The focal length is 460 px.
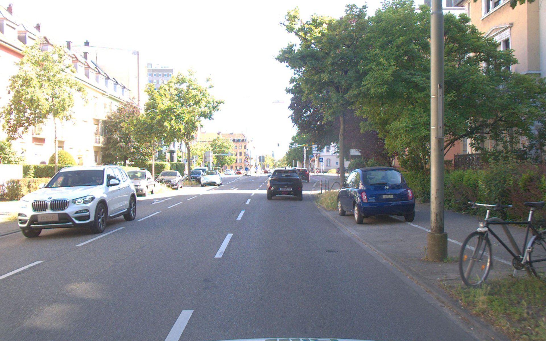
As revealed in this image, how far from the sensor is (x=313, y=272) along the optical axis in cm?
686

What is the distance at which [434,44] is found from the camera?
7.79 metres

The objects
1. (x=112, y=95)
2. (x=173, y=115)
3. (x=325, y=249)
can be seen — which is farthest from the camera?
(x=112, y=95)

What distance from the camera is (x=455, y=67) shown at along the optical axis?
19.5 m

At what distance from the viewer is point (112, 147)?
53.5 metres

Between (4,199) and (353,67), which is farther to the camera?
(4,199)

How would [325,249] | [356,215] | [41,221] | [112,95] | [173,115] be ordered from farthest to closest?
[112,95], [173,115], [356,215], [41,221], [325,249]

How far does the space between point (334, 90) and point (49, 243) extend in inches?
472

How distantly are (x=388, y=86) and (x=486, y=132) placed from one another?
14.7 feet

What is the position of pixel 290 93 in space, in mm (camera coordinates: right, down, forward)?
(600, -3244, 21178)

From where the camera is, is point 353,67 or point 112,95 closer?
point 353,67

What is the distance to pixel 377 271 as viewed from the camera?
276 inches

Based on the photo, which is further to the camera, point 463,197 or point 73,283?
point 463,197

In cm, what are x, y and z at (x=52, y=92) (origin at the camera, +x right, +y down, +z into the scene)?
(-818, -263, 1670)

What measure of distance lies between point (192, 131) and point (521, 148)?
31.6 m

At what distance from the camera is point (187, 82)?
4586 cm

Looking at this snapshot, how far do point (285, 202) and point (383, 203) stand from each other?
926cm

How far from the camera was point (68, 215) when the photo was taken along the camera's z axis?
10.9 m

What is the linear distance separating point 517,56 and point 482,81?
23.5ft

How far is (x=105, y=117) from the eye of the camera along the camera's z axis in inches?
2104

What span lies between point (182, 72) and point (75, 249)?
3860 cm

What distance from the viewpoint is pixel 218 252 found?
8.44 meters

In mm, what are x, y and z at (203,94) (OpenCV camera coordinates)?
(-7433, -6959, 45970)
